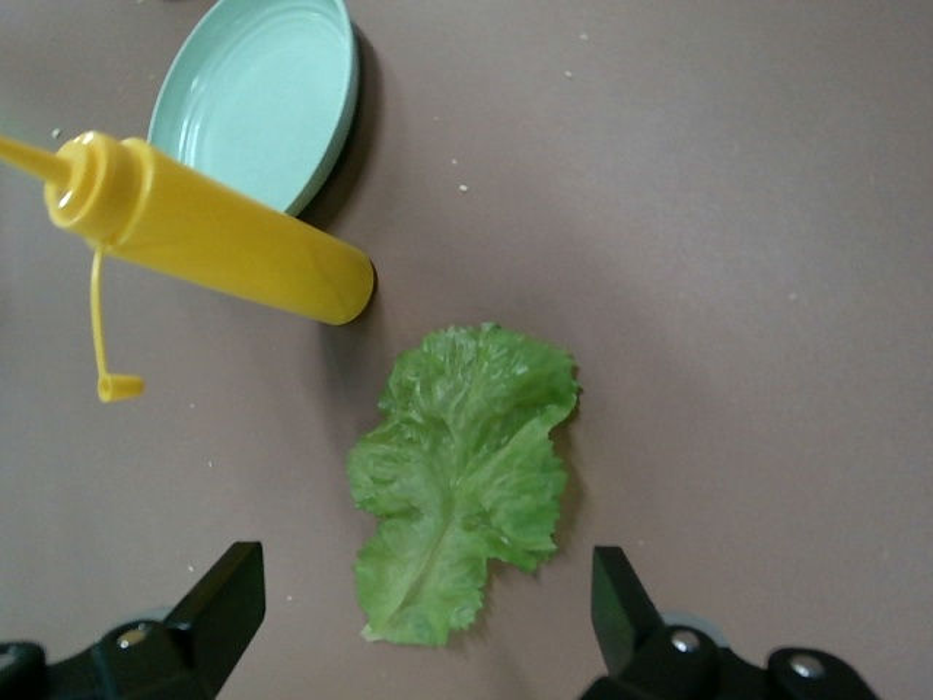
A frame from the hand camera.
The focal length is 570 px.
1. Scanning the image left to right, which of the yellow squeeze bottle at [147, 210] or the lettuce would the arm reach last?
the lettuce
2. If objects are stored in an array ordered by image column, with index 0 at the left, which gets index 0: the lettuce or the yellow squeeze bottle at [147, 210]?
the yellow squeeze bottle
